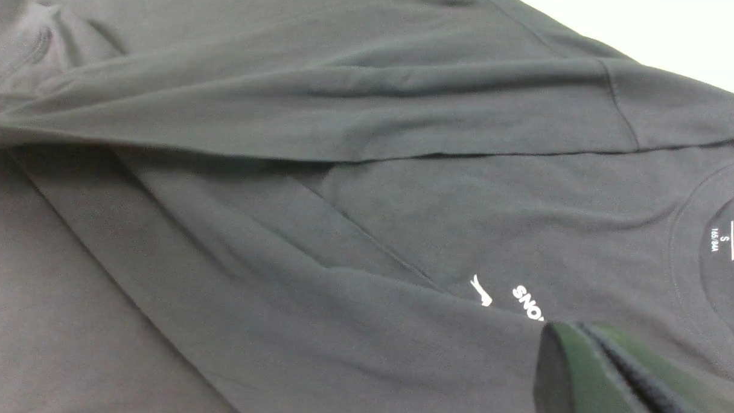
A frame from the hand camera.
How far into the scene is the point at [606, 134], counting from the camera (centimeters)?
43.7
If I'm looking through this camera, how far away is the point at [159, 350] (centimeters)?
35.9
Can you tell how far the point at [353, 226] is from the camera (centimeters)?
39.8
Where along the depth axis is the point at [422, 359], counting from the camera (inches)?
14.3
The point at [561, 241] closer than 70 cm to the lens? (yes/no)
Yes.
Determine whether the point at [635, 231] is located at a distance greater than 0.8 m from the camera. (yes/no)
No.
